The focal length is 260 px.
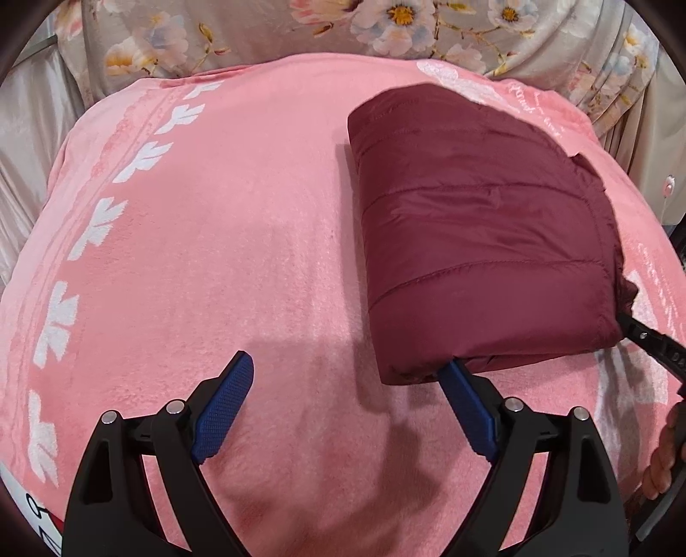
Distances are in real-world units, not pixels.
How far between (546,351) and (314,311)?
0.147 m

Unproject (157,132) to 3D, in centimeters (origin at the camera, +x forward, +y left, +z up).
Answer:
(36.9, 36.9, 29.3)

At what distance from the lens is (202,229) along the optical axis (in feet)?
0.725

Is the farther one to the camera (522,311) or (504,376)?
(504,376)

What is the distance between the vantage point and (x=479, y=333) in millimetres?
106

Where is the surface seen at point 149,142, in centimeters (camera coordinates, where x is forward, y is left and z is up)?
(34.9, 36.4, 25.9)

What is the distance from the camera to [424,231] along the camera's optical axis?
0.440ft

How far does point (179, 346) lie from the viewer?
15.9cm

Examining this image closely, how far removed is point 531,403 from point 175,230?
13.22 inches

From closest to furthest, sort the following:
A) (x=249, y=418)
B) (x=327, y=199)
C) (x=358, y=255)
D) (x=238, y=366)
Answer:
(x=238, y=366) → (x=249, y=418) → (x=358, y=255) → (x=327, y=199)

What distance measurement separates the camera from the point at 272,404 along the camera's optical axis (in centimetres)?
14.0

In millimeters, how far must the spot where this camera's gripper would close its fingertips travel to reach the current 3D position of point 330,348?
32

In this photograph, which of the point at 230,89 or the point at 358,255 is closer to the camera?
the point at 358,255

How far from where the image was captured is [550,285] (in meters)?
0.109

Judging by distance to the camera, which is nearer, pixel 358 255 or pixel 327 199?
pixel 358 255

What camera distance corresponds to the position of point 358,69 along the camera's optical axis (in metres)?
0.437

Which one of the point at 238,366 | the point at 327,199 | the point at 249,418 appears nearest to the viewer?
the point at 238,366

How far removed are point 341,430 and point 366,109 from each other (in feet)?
0.888

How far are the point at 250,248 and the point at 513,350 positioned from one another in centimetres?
19.7

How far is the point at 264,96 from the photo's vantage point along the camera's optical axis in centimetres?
40.2

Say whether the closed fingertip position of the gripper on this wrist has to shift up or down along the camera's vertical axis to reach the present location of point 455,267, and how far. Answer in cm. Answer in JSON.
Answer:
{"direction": "up", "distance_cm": 4.0}

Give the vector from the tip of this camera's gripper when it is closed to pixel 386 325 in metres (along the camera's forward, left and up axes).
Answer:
(-0.006, -0.021, 0.012)

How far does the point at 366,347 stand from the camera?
0.160 metres

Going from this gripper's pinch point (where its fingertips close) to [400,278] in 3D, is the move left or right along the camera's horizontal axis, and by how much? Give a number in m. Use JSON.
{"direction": "right", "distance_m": 0.028}

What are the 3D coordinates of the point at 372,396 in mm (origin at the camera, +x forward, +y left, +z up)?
(142, -17, -69)

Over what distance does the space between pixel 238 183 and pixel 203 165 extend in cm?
8.8

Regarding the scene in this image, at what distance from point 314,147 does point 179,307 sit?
23.4 centimetres
